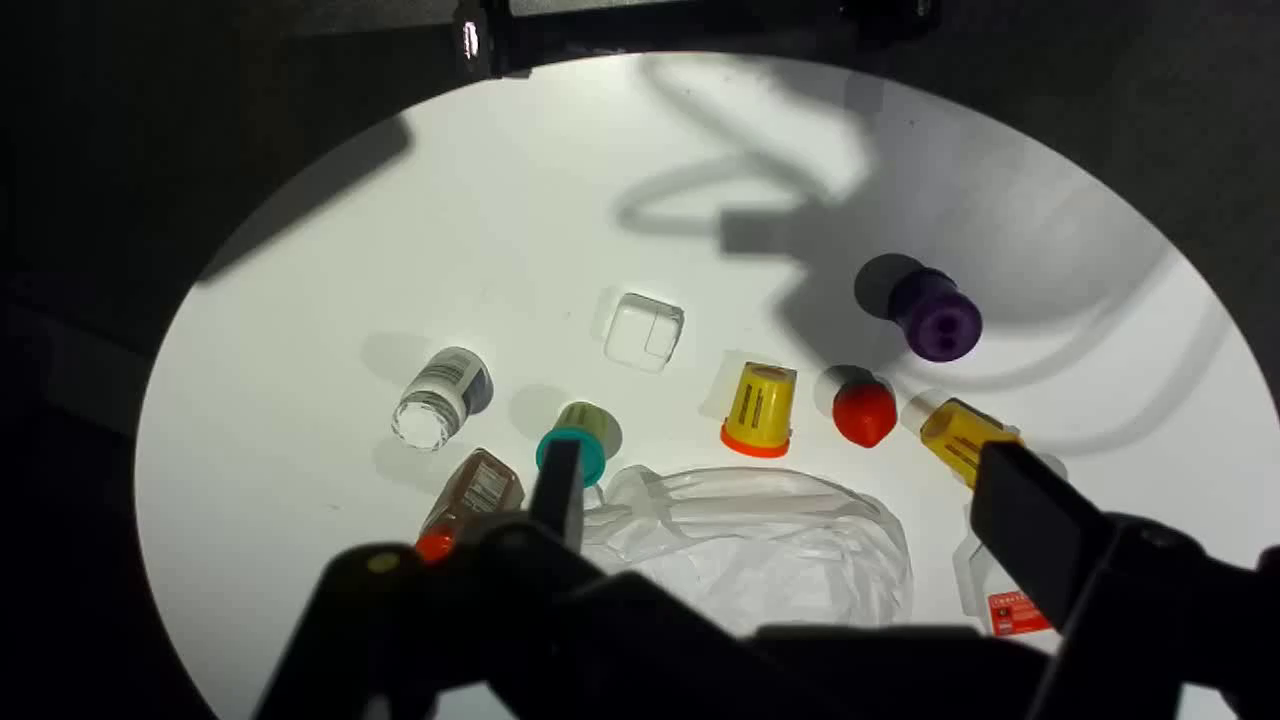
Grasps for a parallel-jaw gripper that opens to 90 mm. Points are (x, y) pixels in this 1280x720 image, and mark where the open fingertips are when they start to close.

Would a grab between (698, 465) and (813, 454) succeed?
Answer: No

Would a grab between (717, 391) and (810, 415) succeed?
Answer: Yes

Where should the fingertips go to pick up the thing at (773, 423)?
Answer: [[707, 405], [811, 407]]

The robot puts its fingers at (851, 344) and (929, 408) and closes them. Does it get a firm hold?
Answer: No

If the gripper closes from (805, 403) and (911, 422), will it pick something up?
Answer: Yes

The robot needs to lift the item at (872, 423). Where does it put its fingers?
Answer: [[819, 386], [901, 425]]

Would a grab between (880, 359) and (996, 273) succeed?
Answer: Yes

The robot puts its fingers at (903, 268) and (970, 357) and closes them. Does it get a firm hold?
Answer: Yes

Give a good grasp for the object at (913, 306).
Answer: [[888, 341], [980, 284]]

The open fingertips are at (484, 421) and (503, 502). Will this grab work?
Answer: No

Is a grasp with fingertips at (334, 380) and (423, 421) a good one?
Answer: No

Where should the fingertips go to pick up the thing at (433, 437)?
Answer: [[398, 377], [474, 431]]

